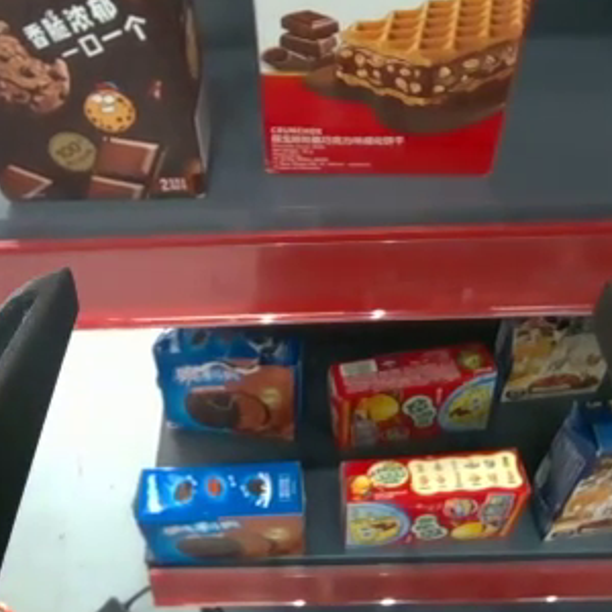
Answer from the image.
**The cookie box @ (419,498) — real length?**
0.143 metres

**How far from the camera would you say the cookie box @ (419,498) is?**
0.524 metres

